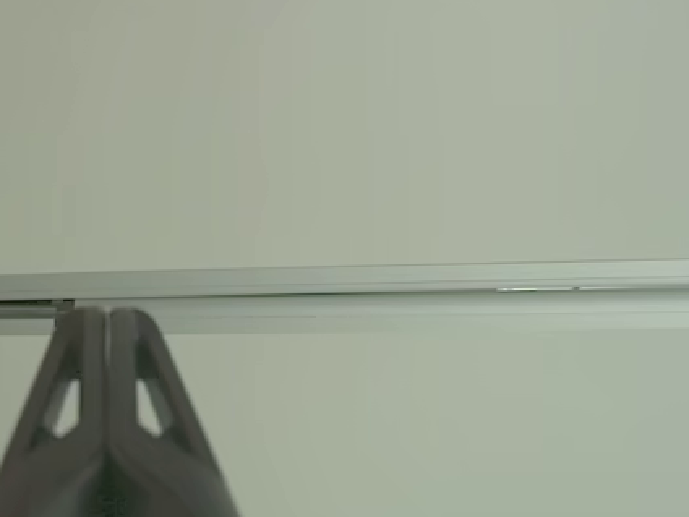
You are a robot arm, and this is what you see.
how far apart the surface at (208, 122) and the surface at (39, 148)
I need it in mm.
143 mm or so.
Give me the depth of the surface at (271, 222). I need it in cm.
Its depth is about 71.2 cm.
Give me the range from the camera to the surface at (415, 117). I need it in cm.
I'd estimate 70.8 cm.
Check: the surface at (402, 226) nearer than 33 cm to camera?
no
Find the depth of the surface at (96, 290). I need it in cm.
Looks like 69.1 cm.
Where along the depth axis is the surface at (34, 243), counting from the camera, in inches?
The depth is 26.2 in.
